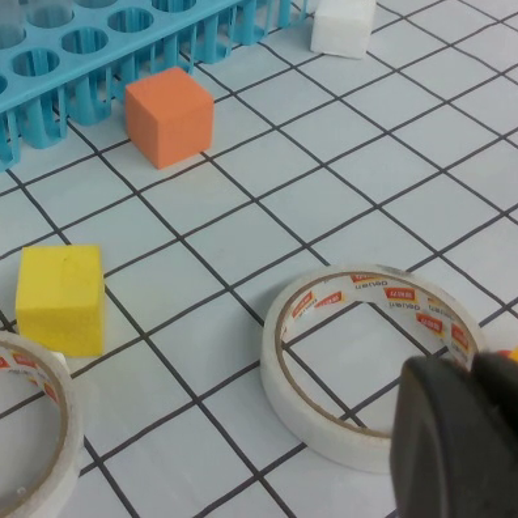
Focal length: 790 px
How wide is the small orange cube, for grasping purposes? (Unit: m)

0.051m

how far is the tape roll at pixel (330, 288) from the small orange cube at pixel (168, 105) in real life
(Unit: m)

0.128m

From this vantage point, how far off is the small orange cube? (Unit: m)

0.411m

